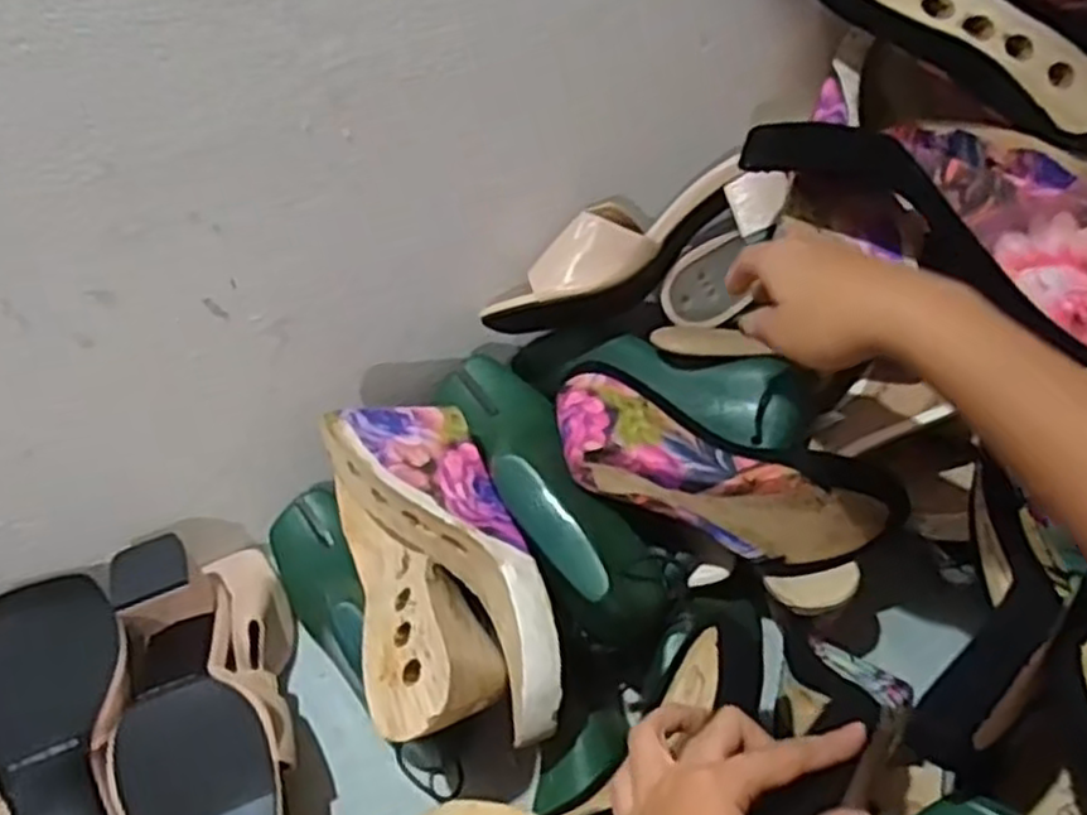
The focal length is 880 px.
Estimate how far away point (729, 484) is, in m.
0.524
